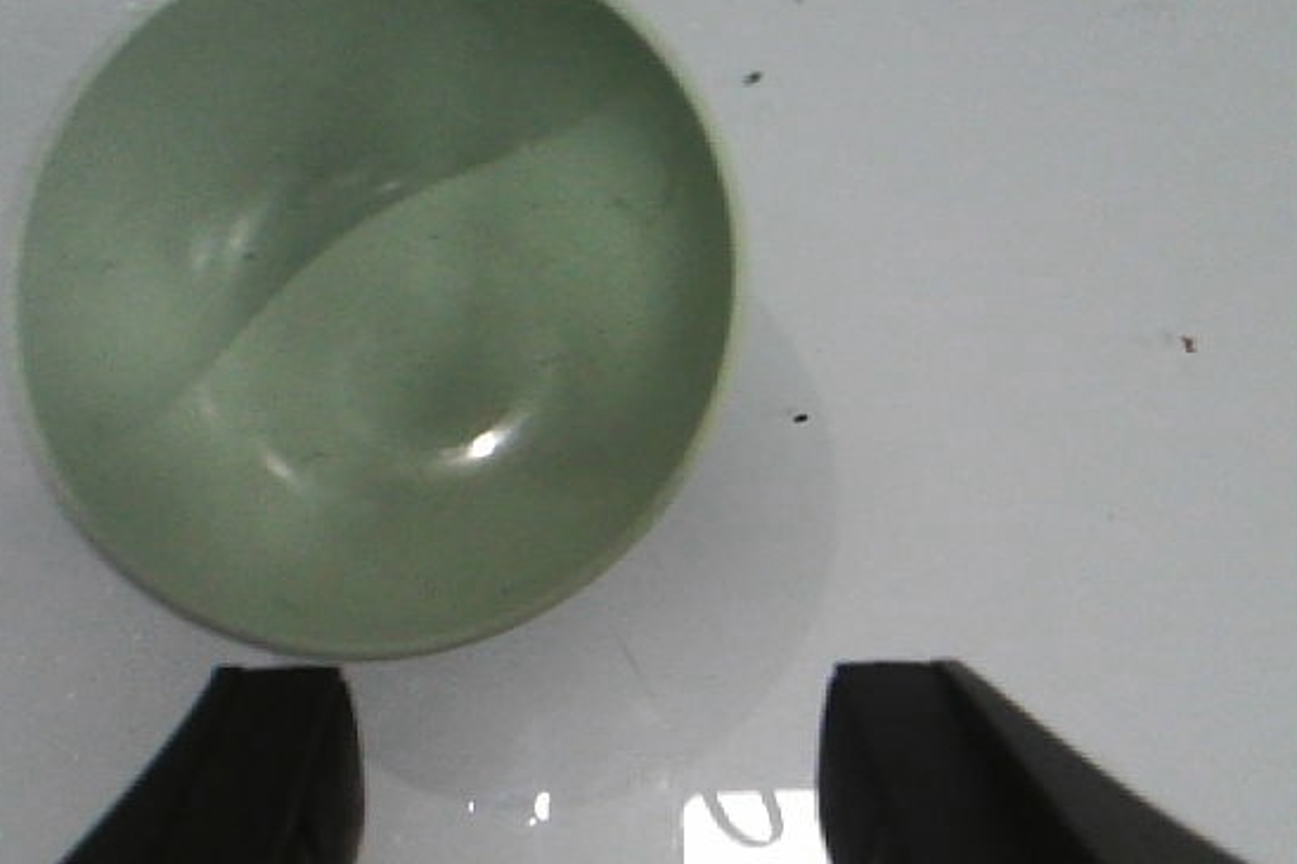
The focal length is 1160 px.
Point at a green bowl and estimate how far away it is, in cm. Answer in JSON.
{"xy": [377, 259], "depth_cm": 27.5}
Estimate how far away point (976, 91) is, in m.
0.278
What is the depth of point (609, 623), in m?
0.264
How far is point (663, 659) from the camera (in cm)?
26.3
